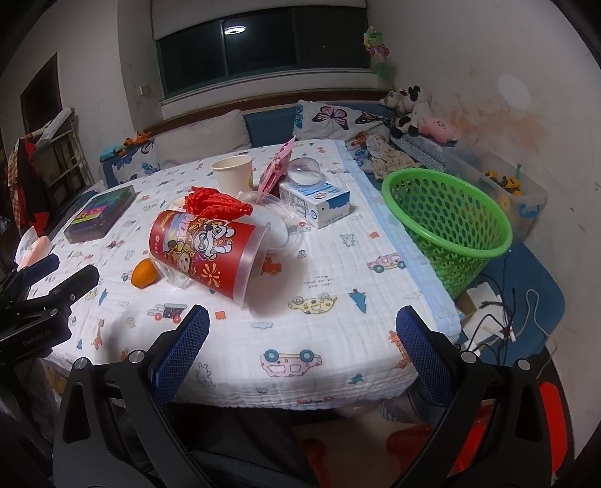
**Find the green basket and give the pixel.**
column 447, row 225

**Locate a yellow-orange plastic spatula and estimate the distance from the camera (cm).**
no yellow-orange plastic spatula visible

